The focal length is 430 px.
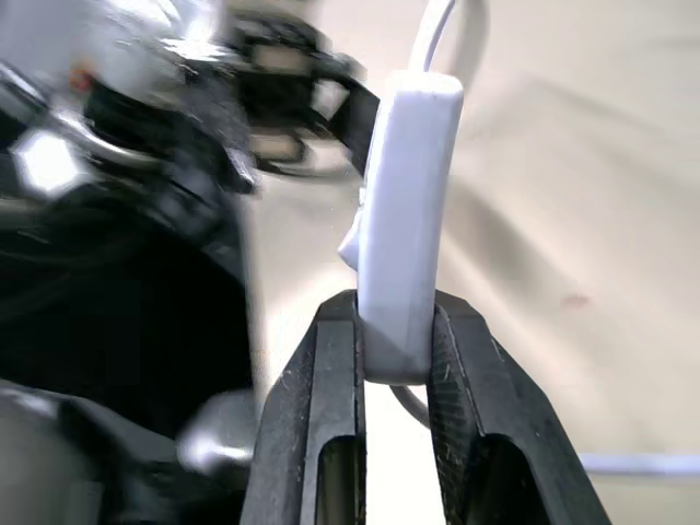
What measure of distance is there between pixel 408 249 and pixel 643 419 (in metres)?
0.123

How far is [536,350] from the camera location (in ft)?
0.588

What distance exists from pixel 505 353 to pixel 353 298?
0.031 metres

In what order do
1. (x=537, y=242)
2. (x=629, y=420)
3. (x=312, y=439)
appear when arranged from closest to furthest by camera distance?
(x=312, y=439) → (x=629, y=420) → (x=537, y=242)

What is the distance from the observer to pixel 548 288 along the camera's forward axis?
19.0 centimetres

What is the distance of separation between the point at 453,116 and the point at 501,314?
13.5 centimetres

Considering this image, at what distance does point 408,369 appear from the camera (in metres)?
0.080

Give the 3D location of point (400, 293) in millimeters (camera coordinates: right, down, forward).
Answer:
(10, 6, 79)

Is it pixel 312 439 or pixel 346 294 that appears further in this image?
pixel 346 294

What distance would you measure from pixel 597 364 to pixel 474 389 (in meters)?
0.127

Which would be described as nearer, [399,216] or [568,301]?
[399,216]

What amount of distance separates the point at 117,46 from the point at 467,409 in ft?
0.791

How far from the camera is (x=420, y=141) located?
0.265ft

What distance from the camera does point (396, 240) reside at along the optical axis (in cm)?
8.0

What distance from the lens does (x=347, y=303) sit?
85 millimetres

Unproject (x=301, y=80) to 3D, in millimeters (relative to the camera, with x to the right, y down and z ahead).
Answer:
(-19, -82, 194)

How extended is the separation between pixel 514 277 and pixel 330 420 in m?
0.166

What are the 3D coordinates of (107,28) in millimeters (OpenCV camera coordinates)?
(-119, -117, 214)

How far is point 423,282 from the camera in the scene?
0.080m

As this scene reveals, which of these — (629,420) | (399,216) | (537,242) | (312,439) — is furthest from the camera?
(537,242)

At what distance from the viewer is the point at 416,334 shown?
0.079 meters

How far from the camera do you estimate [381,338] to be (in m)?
0.080

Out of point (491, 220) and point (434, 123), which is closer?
point (434, 123)
